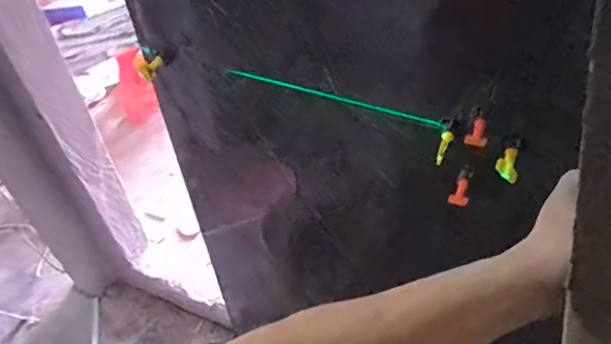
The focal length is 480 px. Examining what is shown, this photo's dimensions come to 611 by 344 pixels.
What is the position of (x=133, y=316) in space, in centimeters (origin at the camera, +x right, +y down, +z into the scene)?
(-61.6, 51.8, 172.0)

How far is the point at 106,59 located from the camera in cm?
205.0

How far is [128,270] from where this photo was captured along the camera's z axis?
5.653ft

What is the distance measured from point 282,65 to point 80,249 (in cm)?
128.4

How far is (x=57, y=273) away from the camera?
5.734 ft

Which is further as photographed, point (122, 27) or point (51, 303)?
point (122, 27)

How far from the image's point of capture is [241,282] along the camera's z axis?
1369 millimetres

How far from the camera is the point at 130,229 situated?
1665mm

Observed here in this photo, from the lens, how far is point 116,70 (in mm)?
2197

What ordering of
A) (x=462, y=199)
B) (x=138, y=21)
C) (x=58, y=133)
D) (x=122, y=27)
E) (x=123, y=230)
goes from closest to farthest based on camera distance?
(x=462, y=199), (x=138, y=21), (x=58, y=133), (x=123, y=230), (x=122, y=27)

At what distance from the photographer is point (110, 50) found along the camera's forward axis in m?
2.025

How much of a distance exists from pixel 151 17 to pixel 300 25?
0.240 metres

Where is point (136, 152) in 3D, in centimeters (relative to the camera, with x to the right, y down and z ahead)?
(-75.2, -8.8, 214.5)

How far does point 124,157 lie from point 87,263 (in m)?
0.558

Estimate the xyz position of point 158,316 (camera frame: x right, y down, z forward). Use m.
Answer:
(-0.522, 0.515, 1.709)

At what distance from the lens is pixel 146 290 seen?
1.722 metres

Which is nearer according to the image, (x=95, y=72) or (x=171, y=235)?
(x=171, y=235)

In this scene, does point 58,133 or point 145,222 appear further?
point 145,222

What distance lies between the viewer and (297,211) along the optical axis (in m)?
0.945

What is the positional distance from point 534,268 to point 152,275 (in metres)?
1.585

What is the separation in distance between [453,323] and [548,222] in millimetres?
104

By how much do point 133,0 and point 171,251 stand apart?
1.298 metres

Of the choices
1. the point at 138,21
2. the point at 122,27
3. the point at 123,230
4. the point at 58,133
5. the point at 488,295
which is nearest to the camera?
the point at 488,295
